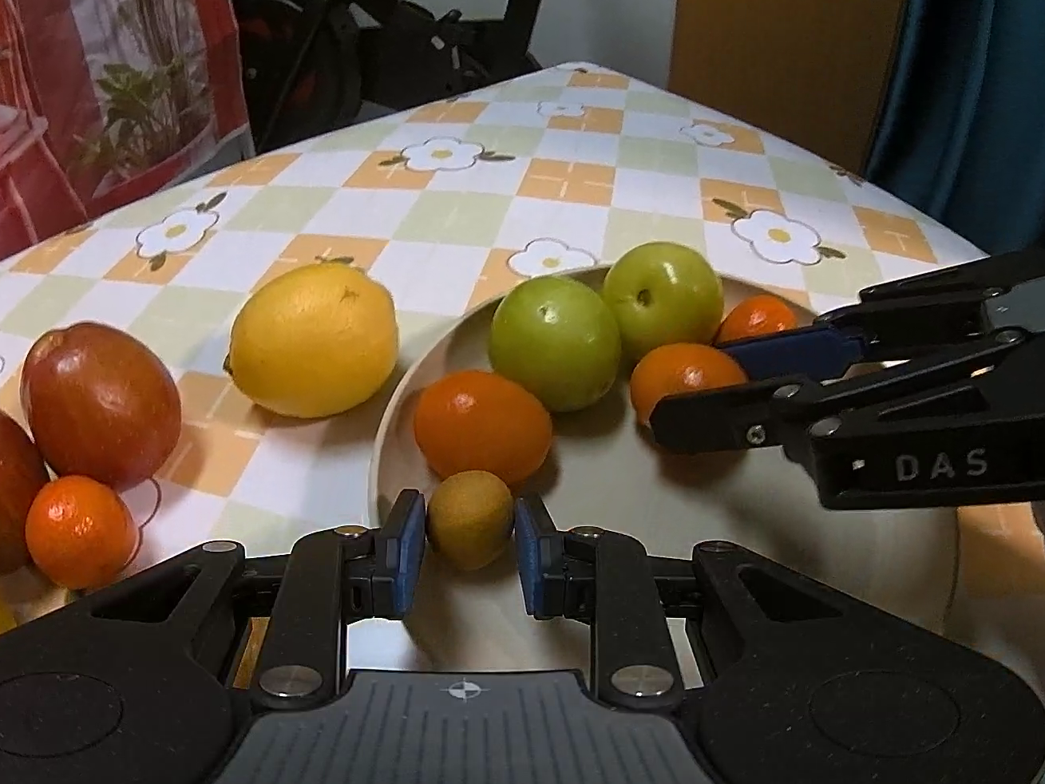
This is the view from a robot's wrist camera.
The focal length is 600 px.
If the wrist rolled 180 degrees so the camera is upside down, would the small orange fruit at column 81, row 532 show up to the right or left of the yellow fruit at column 471, row 507?
right
Would a rightward swipe starting at the yellow fruit at column 471, row 507, as seen by the camera, head toward the small orange fruit at column 81, row 532?
no
